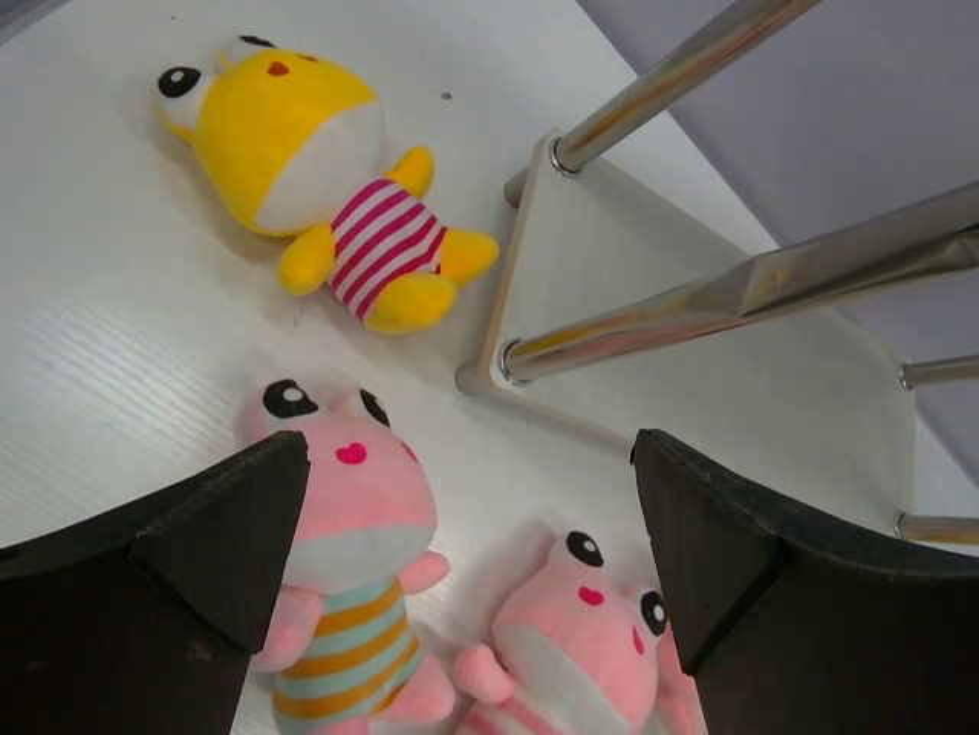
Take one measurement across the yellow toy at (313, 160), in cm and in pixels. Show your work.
True size ≈ 19.6 cm
Edge pixels: (230, 46), (433, 324)
Size in the image = √((433 - 230)² + (324 - 46)²) = 344 px
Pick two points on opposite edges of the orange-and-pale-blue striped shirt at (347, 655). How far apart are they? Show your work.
True size ≈ 7.4 cm
Edge pixels: (278, 676), (414, 636)
Size in the image = √((414 - 278)² + (676 - 636)²) = 142 px
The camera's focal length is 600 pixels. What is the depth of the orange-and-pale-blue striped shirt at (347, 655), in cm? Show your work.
Depth = focal length · true size / size in the image = 600 · 7.4 / 142 = 31.3 cm
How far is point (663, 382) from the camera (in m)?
0.434
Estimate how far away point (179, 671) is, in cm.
9.0
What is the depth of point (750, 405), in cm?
48.4
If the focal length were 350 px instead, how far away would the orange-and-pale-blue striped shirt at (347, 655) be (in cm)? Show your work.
Depth = focal length · true size / size in the image = 350 · 7.4 / 142 = 18.2 cm
